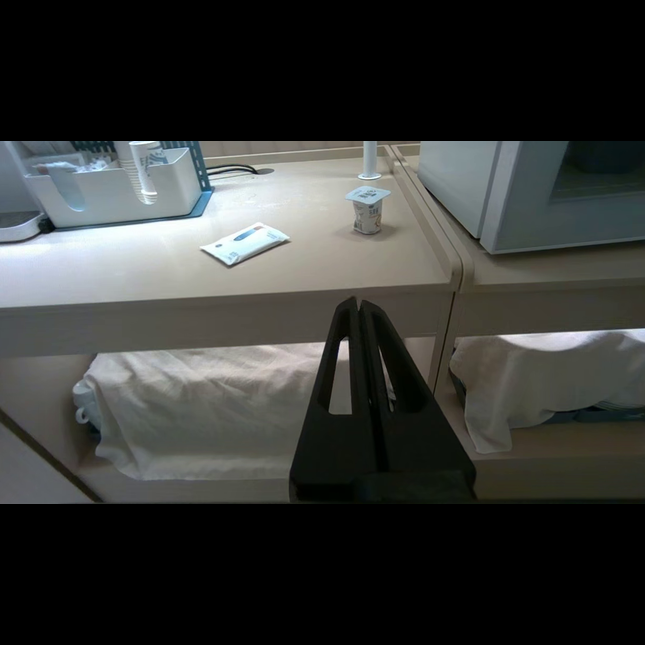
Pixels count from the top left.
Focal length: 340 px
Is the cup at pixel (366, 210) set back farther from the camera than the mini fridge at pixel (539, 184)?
Yep.
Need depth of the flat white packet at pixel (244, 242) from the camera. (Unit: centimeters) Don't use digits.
Fifty-nine centimetres.
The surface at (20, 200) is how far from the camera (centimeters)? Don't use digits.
Seventy-two centimetres.
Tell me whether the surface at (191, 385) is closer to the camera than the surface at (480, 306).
Nope.
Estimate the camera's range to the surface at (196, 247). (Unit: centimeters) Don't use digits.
Sixty centimetres.
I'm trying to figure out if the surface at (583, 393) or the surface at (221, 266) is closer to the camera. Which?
The surface at (221, 266).
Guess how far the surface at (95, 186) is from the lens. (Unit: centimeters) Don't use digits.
Sixty-six centimetres.
